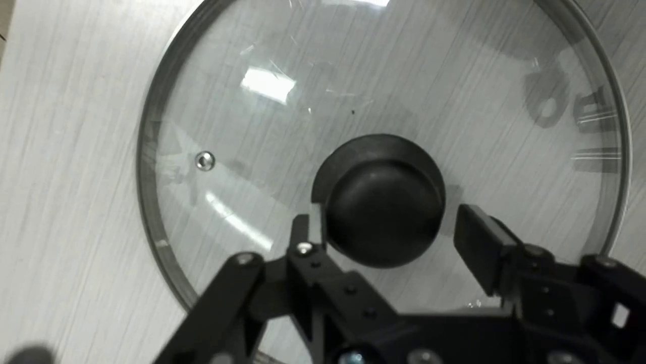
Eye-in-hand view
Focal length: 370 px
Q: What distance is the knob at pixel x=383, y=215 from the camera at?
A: The camera is 15.6 centimeters from the knob at pixel x=383, y=215.
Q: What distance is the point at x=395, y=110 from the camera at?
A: The camera is 19.6 centimeters from the point at x=395, y=110.
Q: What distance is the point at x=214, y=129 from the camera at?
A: The camera is 20.4 centimeters from the point at x=214, y=129.
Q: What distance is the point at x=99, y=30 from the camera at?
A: The camera is 19.6 centimeters from the point at x=99, y=30.
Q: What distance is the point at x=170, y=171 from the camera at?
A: The camera is 21.1 centimeters from the point at x=170, y=171.
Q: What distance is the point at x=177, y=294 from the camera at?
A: The camera is 22.0 centimeters from the point at x=177, y=294.
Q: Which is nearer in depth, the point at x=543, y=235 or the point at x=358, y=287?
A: The point at x=358, y=287 is closer.
